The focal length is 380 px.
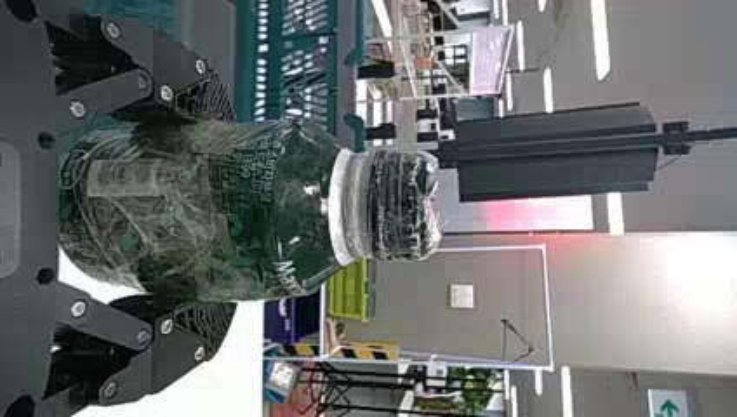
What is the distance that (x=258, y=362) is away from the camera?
72.2 centimetres

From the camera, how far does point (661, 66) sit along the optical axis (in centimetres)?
285.8

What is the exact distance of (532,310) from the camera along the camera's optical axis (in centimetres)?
199.0

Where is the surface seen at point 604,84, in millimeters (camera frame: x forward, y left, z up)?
(3840, -2358, 1259)

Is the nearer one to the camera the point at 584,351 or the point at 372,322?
the point at 584,351

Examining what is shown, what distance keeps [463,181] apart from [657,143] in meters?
0.67

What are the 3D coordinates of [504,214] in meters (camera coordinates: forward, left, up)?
(2.119, -0.735, -0.043)

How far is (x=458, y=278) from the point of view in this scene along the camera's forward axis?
2.11 m

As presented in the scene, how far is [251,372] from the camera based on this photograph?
2.286 feet

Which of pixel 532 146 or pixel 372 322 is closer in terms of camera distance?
pixel 532 146

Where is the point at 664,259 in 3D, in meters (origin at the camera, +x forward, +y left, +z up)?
(1.870, -1.454, -0.265)

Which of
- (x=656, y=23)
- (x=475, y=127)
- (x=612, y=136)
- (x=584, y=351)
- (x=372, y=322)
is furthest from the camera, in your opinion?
(x=656, y=23)

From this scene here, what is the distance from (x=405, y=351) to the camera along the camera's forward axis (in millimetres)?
2114

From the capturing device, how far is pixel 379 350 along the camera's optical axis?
2.11m

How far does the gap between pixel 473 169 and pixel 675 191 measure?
2061 mm

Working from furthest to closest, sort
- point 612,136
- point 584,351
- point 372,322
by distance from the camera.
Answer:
point 372,322, point 584,351, point 612,136

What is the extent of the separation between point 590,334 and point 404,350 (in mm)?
967

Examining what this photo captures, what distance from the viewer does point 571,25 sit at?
16.074 ft

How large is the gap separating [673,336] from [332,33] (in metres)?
2.15

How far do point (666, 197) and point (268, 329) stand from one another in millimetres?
2833

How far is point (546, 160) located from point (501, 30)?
2.371 ft

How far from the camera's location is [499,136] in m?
1.43

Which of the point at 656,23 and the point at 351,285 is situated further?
the point at 656,23
